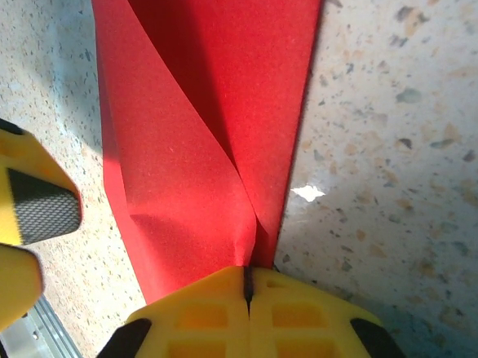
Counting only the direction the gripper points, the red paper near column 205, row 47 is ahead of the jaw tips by 1.8 cm.
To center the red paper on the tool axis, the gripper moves 1.2 cm to the left and 6.3 cm up.
